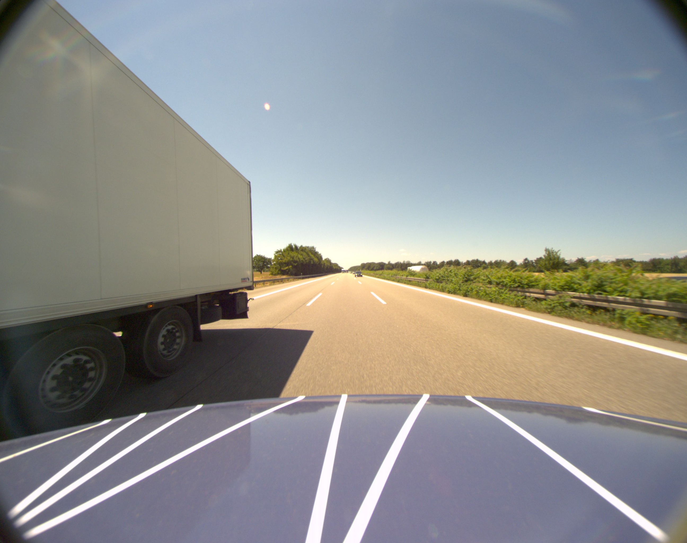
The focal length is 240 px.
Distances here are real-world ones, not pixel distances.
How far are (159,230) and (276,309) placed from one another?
25.1ft

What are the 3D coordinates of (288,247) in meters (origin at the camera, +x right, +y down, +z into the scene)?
(-14.30, -6.70, 61.33)

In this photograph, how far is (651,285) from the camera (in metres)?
6.35

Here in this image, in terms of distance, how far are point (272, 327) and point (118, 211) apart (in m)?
5.15

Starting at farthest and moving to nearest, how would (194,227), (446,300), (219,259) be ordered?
(446,300)
(219,259)
(194,227)

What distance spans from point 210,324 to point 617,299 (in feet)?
31.9

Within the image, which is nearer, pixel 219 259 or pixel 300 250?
pixel 219 259

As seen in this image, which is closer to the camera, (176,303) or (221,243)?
(176,303)

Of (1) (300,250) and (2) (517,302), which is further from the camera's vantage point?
(1) (300,250)

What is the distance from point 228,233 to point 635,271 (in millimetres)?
11402

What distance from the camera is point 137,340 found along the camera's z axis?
129 inches

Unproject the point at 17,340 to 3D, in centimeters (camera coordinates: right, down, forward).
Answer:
(-256, 52, 189)

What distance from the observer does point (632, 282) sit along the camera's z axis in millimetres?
6273

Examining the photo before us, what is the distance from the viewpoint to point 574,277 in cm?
815

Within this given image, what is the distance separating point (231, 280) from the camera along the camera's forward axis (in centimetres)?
551

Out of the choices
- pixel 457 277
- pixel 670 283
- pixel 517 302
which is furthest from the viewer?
pixel 457 277

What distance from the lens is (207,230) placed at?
15.0 ft

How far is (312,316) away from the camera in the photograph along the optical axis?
885cm

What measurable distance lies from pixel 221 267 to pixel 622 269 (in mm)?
11686

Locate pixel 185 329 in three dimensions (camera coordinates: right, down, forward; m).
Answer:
(-2.67, 0.93, 4.04)

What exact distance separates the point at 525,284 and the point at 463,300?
3.48 meters

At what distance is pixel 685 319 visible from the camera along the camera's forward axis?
4818mm

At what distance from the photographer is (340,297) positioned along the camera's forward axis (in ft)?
48.3
